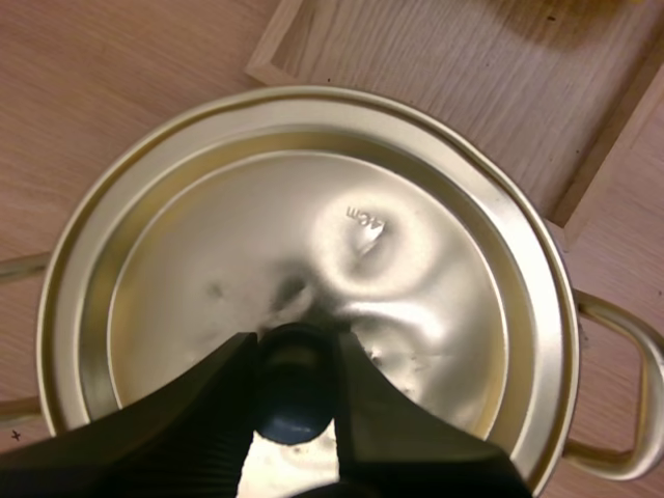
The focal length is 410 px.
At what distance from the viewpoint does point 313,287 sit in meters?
0.134

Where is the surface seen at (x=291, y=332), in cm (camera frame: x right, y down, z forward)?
(-1.5, 2.7, 12.7)

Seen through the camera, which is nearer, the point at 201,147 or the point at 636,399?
the point at 201,147

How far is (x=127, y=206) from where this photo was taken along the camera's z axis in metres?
0.126

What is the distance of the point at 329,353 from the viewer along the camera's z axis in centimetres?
12.0

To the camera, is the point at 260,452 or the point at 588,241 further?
the point at 588,241

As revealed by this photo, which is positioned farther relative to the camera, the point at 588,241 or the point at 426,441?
the point at 588,241

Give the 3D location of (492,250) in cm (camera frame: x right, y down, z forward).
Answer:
(4.8, 0.1, 12.7)

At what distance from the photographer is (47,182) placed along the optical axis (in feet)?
0.631

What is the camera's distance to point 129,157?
0.121 m

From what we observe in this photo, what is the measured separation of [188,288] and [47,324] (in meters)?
0.043

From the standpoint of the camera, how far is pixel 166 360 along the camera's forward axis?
5.41 inches

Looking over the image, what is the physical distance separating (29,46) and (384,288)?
0.648 feet

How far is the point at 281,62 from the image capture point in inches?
6.90

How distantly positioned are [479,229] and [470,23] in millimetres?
111

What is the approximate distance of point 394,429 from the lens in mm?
64

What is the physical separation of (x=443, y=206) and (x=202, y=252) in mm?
80

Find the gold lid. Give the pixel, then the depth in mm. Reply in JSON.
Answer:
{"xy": [311, 227], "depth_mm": 130}
